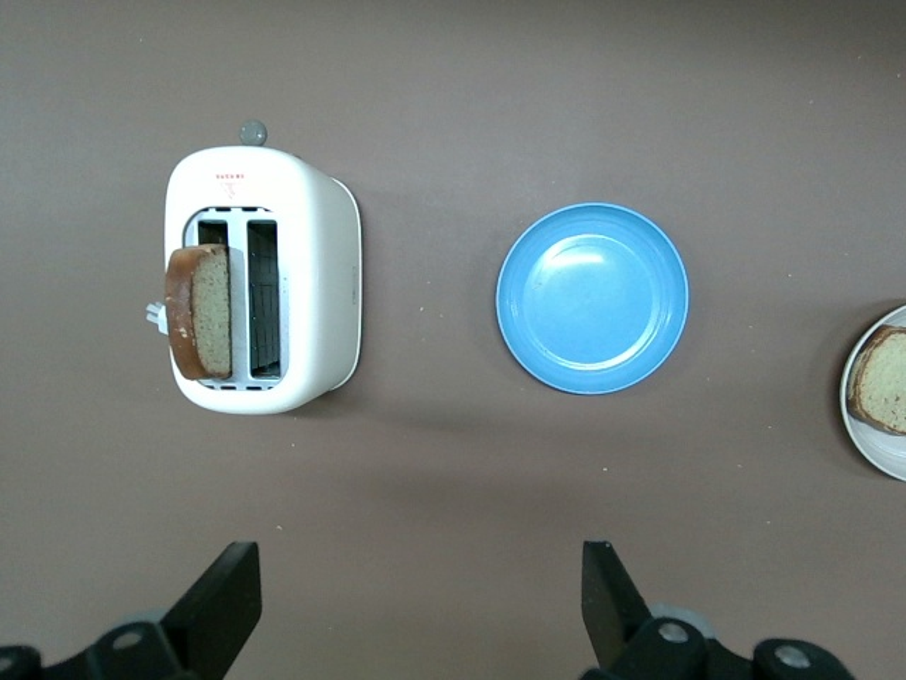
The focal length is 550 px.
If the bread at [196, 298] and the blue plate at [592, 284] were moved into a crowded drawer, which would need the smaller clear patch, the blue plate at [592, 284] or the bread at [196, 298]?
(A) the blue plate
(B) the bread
B
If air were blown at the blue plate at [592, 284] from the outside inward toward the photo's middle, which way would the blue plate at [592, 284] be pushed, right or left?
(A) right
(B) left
B
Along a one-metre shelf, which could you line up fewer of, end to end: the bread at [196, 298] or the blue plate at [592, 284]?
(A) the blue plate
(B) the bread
A
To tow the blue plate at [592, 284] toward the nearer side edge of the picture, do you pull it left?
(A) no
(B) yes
A
